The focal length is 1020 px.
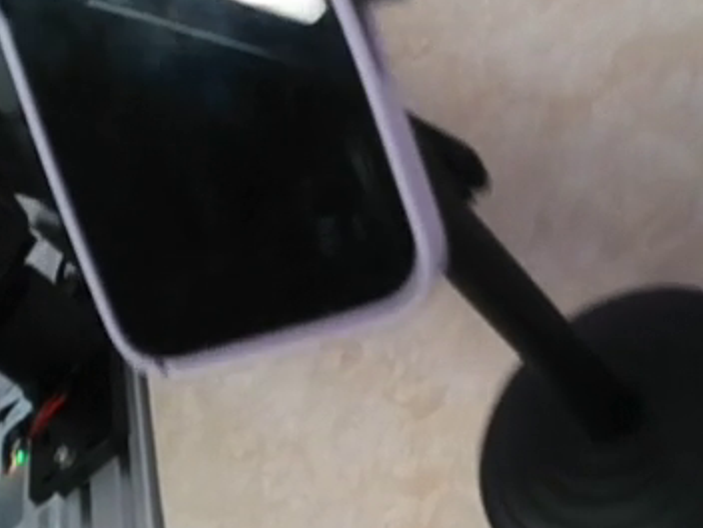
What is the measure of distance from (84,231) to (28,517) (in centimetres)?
38.9

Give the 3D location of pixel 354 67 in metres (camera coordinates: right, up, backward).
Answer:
(0.000, 0.035, -0.181)

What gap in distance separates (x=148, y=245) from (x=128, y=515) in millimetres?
322

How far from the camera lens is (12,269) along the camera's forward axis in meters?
0.556

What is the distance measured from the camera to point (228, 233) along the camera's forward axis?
19.4 centimetres

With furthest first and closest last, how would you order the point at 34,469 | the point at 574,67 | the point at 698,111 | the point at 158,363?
1. the point at 34,469
2. the point at 574,67
3. the point at 698,111
4. the point at 158,363

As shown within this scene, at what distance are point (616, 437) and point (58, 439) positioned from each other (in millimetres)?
348

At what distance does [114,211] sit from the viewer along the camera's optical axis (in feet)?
0.653

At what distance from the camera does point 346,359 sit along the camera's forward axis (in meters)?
0.456

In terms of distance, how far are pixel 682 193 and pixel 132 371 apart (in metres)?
0.324

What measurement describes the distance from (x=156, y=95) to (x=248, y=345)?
5.1 centimetres

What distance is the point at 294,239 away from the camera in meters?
0.192

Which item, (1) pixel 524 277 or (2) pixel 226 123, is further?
(1) pixel 524 277

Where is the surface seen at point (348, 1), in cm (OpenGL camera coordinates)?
(-0.1, 4.6, -17.8)

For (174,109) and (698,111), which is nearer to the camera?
(174,109)

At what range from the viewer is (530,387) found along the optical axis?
13.87 inches

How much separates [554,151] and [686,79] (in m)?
0.067

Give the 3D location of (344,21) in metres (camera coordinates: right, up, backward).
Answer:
(-0.001, 0.043, -0.179)

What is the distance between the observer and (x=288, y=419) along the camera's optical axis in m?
0.455

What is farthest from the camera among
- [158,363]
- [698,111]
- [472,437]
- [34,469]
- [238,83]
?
[34,469]

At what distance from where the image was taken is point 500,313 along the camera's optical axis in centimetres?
26.6

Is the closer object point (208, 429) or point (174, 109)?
point (174, 109)

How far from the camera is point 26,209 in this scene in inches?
22.51
